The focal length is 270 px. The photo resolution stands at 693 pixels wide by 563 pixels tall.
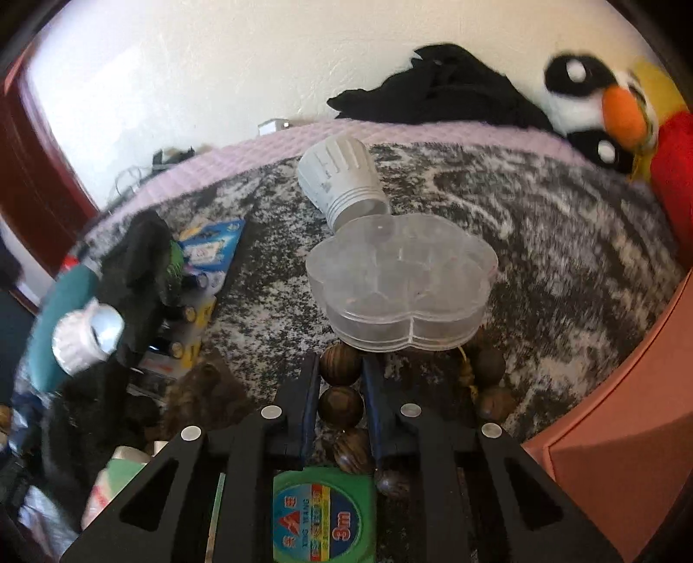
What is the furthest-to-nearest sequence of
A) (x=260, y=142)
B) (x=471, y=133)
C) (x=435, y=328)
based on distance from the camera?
1. (x=260, y=142)
2. (x=471, y=133)
3. (x=435, y=328)

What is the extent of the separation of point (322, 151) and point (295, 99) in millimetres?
363

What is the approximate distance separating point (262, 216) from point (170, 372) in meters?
0.15

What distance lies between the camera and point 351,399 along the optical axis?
0.362ft

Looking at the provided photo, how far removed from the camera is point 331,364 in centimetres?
12.0

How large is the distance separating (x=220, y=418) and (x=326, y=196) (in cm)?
14.6

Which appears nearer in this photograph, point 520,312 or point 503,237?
point 520,312

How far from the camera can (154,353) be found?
165 millimetres

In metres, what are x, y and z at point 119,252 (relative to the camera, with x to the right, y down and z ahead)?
(-0.240, -0.046, 0.213)

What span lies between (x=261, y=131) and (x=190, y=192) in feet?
0.70

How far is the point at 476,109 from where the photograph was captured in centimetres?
29.3

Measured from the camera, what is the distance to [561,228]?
0.17 meters

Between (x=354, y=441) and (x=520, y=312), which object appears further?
(x=520, y=312)

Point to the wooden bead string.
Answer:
[340, 406]

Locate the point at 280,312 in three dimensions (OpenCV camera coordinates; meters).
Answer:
(-0.038, 0.011, 0.167)

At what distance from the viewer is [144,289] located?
6.03 inches

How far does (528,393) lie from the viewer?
0.11 meters

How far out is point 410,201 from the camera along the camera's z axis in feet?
0.67
